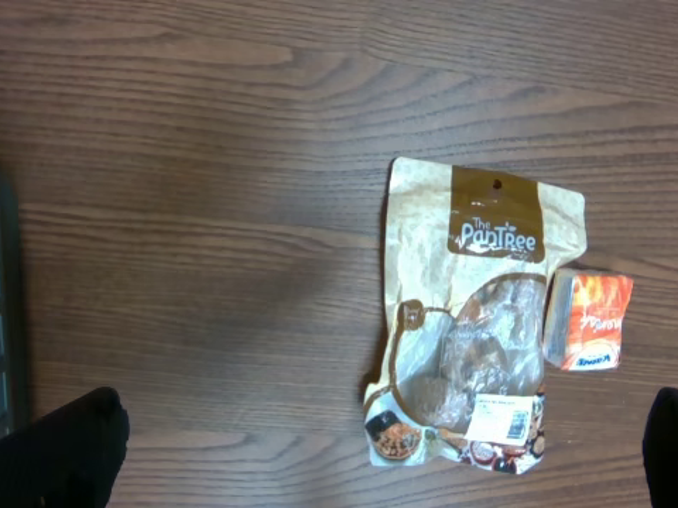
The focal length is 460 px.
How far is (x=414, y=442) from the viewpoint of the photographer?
1.086 feet

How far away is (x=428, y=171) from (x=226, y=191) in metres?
0.14

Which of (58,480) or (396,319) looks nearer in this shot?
(58,480)

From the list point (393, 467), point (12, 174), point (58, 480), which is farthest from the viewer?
point (393, 467)

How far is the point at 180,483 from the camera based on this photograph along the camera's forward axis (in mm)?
354

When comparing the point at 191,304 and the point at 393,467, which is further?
the point at 393,467

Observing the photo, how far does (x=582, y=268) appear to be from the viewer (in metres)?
0.35

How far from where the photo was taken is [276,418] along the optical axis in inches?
13.86

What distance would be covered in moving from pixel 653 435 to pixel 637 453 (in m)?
0.38

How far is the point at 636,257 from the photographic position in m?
0.35

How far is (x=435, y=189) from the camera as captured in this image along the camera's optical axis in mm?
324

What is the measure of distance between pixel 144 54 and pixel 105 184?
9.2 cm

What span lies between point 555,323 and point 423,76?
0.679ft

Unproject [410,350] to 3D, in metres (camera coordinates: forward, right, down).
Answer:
(0.333, 0.052, 0.071)

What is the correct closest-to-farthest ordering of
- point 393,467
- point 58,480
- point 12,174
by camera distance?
point 58,480
point 12,174
point 393,467

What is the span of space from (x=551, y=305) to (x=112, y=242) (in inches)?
12.65

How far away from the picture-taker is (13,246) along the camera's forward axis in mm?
316

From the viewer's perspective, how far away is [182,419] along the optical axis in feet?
1.14

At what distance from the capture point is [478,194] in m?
0.32

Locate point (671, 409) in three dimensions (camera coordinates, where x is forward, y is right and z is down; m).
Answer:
(0.082, 0.062, 0.029)

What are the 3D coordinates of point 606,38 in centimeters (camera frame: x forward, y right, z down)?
(33.1, 20.0, -16.1)

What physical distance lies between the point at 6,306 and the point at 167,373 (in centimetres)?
11.0
